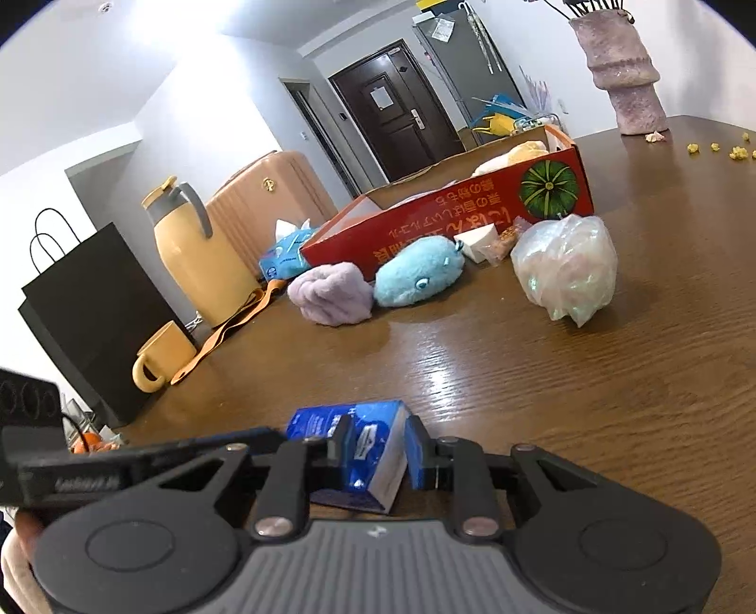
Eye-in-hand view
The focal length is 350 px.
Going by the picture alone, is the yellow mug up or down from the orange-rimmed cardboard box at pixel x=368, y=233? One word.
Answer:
Down.
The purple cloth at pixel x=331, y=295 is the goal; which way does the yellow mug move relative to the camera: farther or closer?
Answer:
Closer.
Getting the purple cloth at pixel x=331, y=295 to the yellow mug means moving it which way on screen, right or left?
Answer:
Left.
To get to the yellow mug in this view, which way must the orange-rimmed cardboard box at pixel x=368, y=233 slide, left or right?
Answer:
Left.
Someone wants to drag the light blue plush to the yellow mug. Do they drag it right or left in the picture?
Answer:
Left.
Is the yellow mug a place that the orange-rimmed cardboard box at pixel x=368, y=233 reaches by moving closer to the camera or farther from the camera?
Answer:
Farther.
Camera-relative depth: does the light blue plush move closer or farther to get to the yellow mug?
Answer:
Farther.
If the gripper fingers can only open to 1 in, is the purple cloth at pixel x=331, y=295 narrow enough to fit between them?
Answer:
No.
